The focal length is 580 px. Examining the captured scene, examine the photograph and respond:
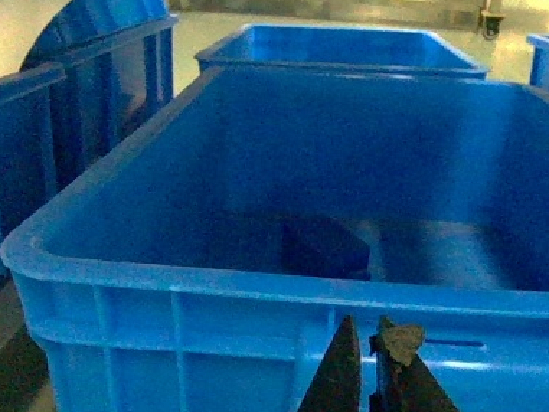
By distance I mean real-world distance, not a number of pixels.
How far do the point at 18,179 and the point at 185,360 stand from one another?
1.243ft

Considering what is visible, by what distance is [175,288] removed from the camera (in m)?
0.19

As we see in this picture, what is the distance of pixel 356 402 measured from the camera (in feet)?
0.26

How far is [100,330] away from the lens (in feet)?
0.68

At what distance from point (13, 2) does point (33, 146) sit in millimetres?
136

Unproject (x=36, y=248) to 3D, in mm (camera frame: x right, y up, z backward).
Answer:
(-83, -15, -210)

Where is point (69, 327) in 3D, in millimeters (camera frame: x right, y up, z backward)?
(-71, -42, -208)

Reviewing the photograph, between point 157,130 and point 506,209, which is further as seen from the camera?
point 506,209

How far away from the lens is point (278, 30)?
99.5cm

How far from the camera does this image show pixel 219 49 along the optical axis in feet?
2.37

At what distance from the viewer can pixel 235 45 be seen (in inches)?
32.75

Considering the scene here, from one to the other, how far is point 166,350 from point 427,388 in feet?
0.45

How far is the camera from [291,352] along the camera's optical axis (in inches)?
7.78

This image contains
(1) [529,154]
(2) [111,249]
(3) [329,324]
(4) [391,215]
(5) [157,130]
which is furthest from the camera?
(4) [391,215]

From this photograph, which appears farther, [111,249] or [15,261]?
[111,249]

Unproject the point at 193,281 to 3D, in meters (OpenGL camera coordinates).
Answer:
(-0.026, -0.024, -0.191)

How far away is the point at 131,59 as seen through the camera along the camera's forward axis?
83.0 cm

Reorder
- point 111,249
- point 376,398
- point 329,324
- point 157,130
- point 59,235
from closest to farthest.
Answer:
point 376,398, point 329,324, point 59,235, point 111,249, point 157,130

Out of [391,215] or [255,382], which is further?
[391,215]

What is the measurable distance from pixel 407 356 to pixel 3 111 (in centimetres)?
47.7

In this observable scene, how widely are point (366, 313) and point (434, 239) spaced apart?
0.42 metres

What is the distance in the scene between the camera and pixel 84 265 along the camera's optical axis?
199 mm

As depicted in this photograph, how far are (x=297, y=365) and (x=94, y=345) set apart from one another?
7.1 cm
